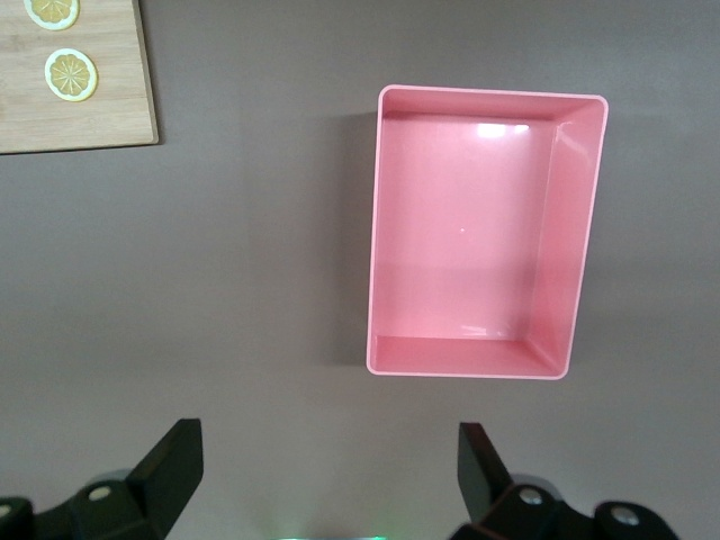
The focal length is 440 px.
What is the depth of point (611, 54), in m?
0.531
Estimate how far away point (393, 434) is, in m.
0.641
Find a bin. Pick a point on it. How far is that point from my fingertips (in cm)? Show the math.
Where the fingertips would meet: at (334, 430), depth ≈ 16.4 cm
Bin: at (484, 242), depth ≈ 58.1 cm
Ahead = object depth − fingertip depth = 58.1 − 16.4 = 41.7 cm
Right of the fingertips ≈ 17.3 cm
Down from the fingertips ≈ -9.9 cm
Straight-line distance = √(ahead² + right² + down²) = √(41.7² + 17.3² + (-9.9)²) = 46.2 cm
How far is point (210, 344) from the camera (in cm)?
60.8
